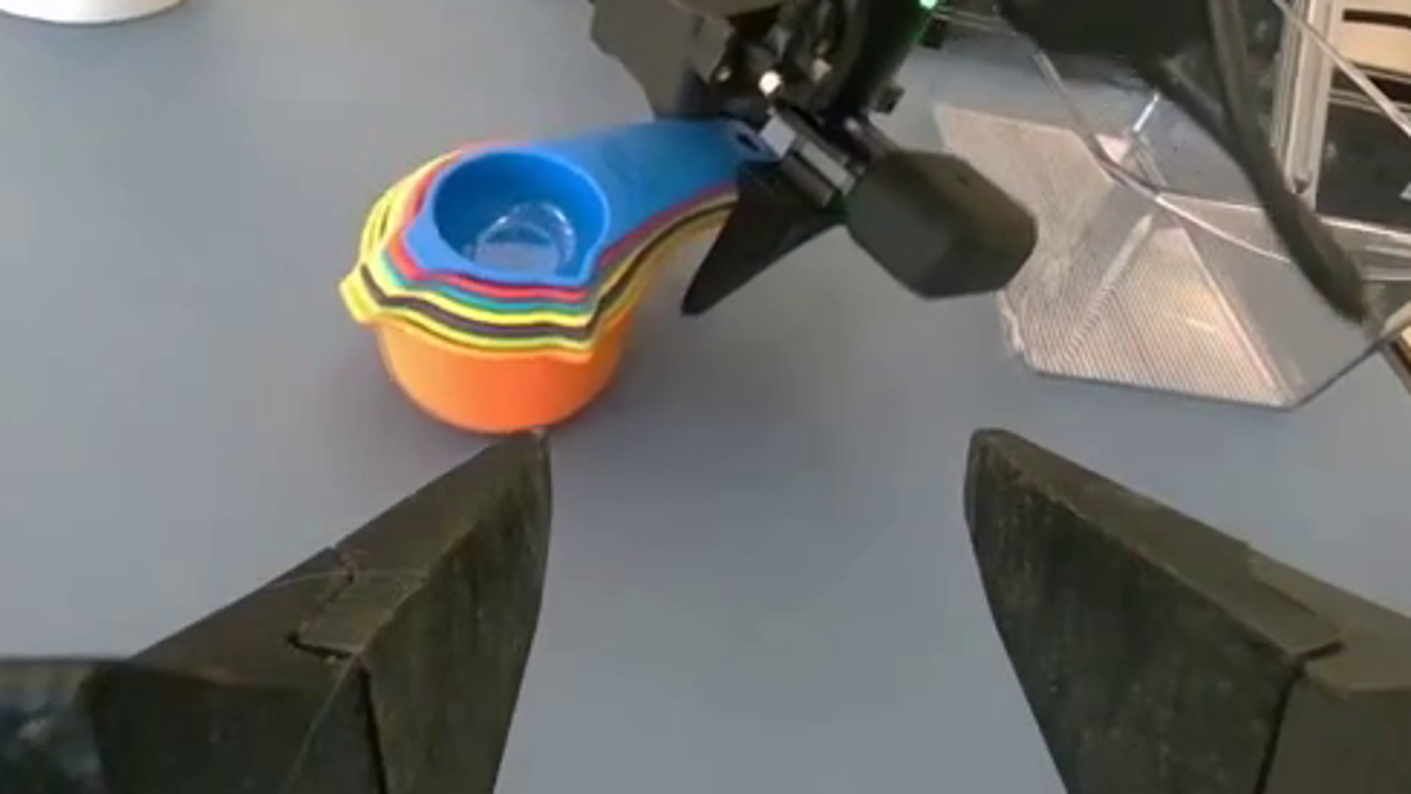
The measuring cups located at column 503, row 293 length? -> 10.5 cm
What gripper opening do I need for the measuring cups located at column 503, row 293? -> 7.4 cm
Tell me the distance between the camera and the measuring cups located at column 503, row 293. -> 26.0 cm
